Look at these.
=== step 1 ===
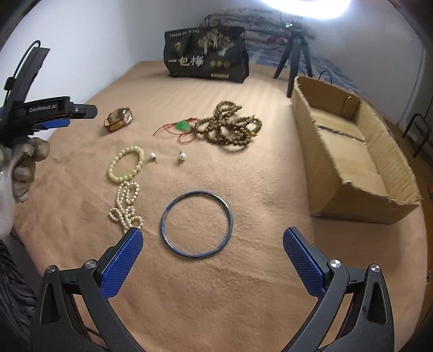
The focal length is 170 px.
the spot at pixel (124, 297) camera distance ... 0.11 m
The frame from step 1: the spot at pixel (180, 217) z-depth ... 0.16 m
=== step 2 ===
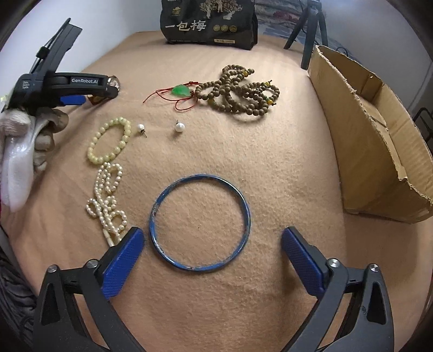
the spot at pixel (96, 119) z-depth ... 0.18 m
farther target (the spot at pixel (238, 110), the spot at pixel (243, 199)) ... the spot at pixel (238, 110)
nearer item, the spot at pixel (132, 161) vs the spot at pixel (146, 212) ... the spot at pixel (146, 212)
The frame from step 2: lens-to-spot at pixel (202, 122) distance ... 0.15 m
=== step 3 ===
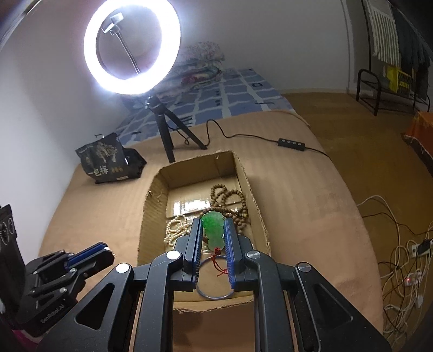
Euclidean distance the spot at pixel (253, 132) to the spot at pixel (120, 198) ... 0.41 m
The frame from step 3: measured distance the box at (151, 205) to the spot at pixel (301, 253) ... 0.27 m
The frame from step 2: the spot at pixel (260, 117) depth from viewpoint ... 0.16 m
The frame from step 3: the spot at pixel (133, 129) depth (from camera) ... 0.79 m
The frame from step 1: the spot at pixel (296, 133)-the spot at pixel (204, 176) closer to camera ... the spot at pixel (204, 176)
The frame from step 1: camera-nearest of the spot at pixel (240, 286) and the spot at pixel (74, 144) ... the spot at pixel (240, 286)
